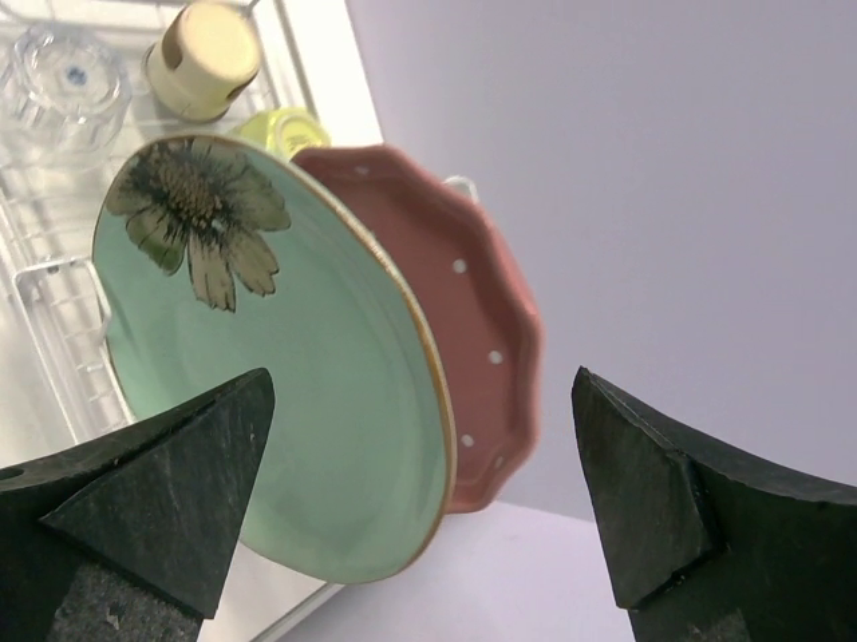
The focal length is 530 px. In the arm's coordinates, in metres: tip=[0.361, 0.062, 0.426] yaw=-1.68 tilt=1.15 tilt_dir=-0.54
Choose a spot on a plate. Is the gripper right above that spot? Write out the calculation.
Plate: at (236, 268)
Where the gripper would land: (107, 373)
Gap right in the image ≈ -0.015 m (as if seen from straight overhead; perspective puts the point's pixel right of the landing spot)
Gap up in the image ≈ 0.045 m
Image right, in the arm's axes = (cos(yaw), sin(yaw)) = (cos(-1.68), sin(-1.68)) = (-0.109, -0.994)
Image up, in the arm's axes = (-sin(yaw), cos(yaw)) = (0.994, -0.109)
Move = gap right * image right + gap up * image up = -0.015 * (-0.109, -0.994) + 0.045 * (0.994, -0.109) = (0.046, 0.010) m
Goal = tip + move = (0.361, 0.062) + (0.046, 0.010) = (0.407, 0.072) m
Distance to move = sqrt(0.046^2 + 0.010^2) = 0.047 m
Lined up (within 0.02 m)? 0.047 >= 0.02, so no
